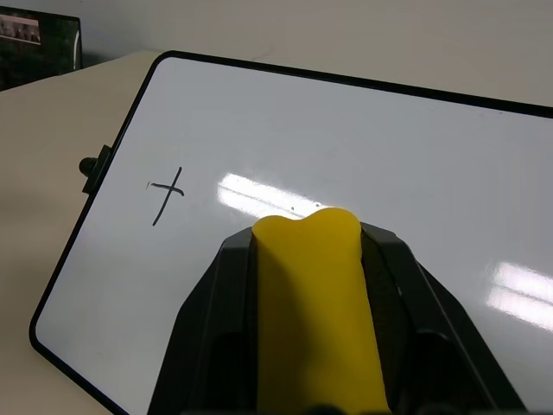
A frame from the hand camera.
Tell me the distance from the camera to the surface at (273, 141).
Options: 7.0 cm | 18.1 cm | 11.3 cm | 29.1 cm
18.1 cm
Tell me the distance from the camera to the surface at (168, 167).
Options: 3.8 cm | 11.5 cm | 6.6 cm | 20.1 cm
20.1 cm
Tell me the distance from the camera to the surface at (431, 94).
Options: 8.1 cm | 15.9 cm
15.9 cm
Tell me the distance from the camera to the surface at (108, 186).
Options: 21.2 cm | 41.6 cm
21.2 cm
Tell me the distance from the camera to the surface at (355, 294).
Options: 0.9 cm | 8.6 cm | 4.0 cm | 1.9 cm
8.6 cm
